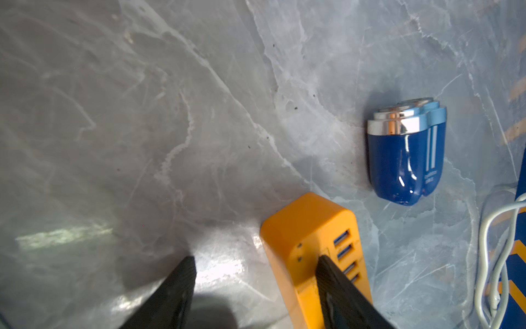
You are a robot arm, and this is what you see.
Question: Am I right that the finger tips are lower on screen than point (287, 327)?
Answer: No.

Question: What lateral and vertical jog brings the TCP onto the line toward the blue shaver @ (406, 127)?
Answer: Jog 0.096 metres right and 0.053 metres up.

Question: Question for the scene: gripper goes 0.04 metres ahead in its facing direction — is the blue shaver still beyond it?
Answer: yes

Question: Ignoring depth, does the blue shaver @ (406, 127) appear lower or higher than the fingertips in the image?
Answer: The blue shaver @ (406, 127) is higher in the image.

